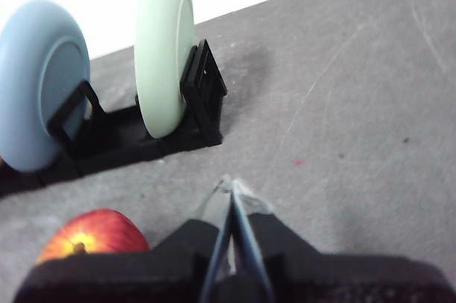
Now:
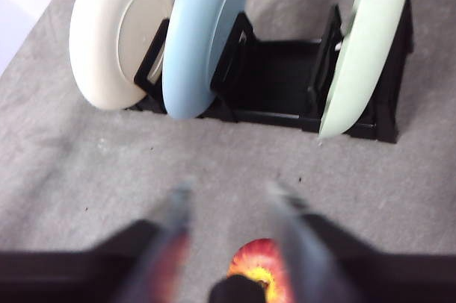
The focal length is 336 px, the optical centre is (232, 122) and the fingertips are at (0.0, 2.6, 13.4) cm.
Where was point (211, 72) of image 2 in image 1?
[47, 114]
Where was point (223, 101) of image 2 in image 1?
[65, 152]
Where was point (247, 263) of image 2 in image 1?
[66, 235]
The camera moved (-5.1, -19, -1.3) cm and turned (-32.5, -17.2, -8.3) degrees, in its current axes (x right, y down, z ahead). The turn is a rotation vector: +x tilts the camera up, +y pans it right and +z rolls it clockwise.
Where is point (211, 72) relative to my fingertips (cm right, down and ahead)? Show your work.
Match in image 1: (47, 114)
Lens distortion: small
Corrected for the turn = (47, 114) rotated by (32.5, 17.2, 8.3) degrees = (159, -114)
Parallax in y = -114 − 72 = -186 px
Pixels from centre = -114 − 122 = -236 px
Depth = (focal length × move down − pixels from centre × move ahead) / parallax = (336 × (-19) − (-236) × (-1.3)) / (-186) = (-6384 − 306.8) / (-186) = -6690.8 / (-186) = 36.0 cm
Right of the camera ≈ -2.2 cm
Down from the camera ≈ -5.5 cm
Offset = (right, down, depth) − fingertips = (-2.2, -5.5, 36.0) − (0.0, 2.6, 13.4) = (-2.2, -8.1, 22.6) cm
If I closed now, would that point be between the fingertips? no
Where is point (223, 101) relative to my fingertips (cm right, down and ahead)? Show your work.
Match in image 1: (65, 152)
Lens distortion: small
Corrected for the turn = (65, 152) rotated by (32.5, 17.2, 8.3) degrees = (178, -65)
Parallax in y = -65 − 101 = -166 px
Pixels from centre = -65 − 122 = -187 px
Depth = (focal length × move down − pixels from centre × move ahead) / parallax = (336 × (-19) − (-187) × (-1.3)) / (-166) = (-6384 − 243.1) / (-166) = -6627.1 / (-166) = 39.9 cm
Right of the camera = (x − centre x) × depth / focal length = (223 − 232) × 39.9 / 336 = -1.1 cm
Down from the camera = (y − centre y) × depth / focal length = (101 − 122) × 39.9 / 336 = -2.5 cm
Offset = (right, down, depth) − fingertips = (-1.1, -2.5, 39.9) − (0.0, 2.6, 13.4) = (-1.1, -5.1, 26.5) cm
If I closed now, would that point be between the fingertips? no
